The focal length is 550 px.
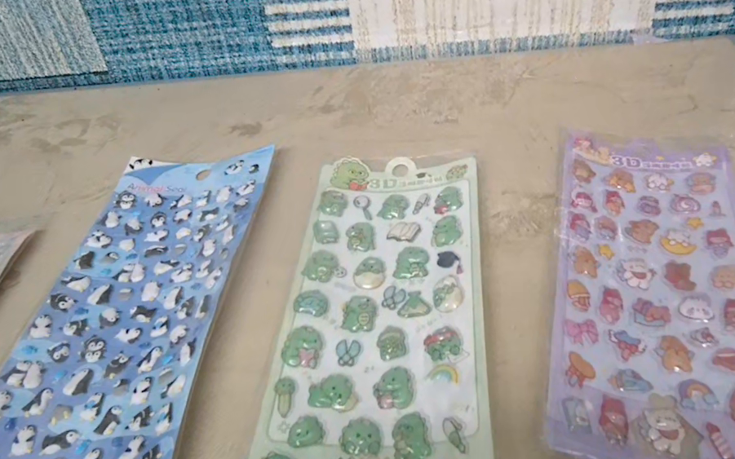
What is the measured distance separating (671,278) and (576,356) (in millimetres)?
68

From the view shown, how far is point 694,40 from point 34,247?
0.507 metres

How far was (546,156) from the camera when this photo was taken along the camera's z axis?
1.110ft

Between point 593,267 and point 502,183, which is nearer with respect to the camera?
point 593,267

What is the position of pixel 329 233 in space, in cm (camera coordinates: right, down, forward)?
(-1.9, 0.1, 31.2)

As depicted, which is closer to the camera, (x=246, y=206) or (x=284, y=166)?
(x=246, y=206)

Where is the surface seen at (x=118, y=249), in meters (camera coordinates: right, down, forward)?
(-0.136, 0.009, 0.330)

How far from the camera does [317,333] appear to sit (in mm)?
268

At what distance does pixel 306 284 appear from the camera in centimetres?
28.9

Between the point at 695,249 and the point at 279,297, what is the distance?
21.6 cm

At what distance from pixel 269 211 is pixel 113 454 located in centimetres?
14.0

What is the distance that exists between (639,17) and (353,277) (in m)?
0.334

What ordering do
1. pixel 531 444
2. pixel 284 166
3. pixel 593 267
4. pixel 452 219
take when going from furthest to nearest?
1. pixel 284 166
2. pixel 452 219
3. pixel 593 267
4. pixel 531 444

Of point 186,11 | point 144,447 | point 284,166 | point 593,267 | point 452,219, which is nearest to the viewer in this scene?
point 144,447

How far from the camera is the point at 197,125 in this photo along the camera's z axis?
0.409 meters

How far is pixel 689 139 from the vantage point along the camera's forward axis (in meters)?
0.327

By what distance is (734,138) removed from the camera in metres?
0.323

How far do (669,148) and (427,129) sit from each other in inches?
6.18

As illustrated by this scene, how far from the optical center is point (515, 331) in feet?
0.837

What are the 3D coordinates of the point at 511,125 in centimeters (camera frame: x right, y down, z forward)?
(10.0, -6.8, 36.7)

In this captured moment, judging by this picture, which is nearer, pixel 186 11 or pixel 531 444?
pixel 531 444

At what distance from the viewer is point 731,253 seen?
26.2 cm

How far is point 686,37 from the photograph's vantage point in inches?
17.28
